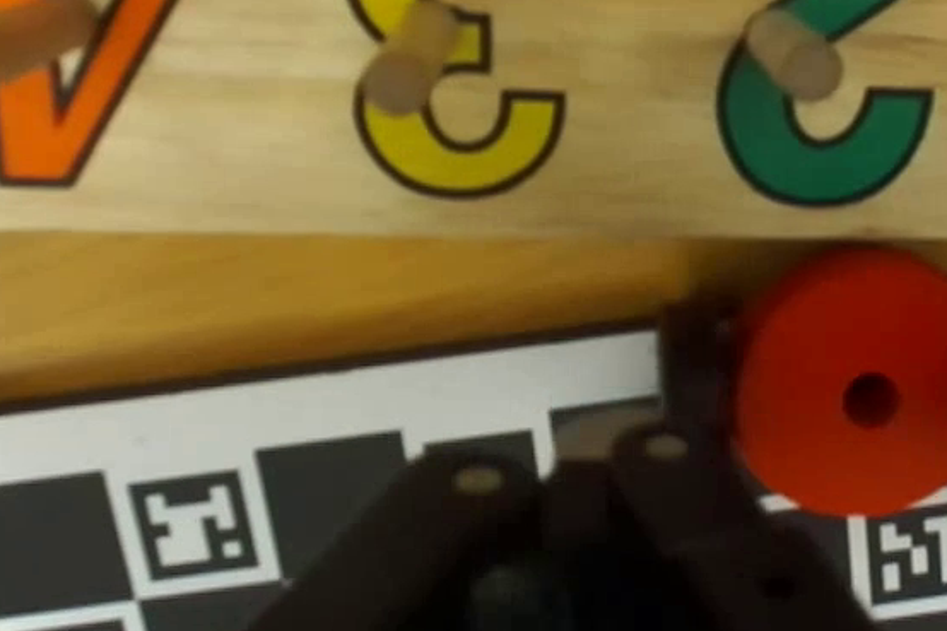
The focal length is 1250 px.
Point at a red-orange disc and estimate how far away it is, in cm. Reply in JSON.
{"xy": [865, 385], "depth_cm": 16.8}
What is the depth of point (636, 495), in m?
0.12
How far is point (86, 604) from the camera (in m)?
0.17
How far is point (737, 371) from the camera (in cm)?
16.2
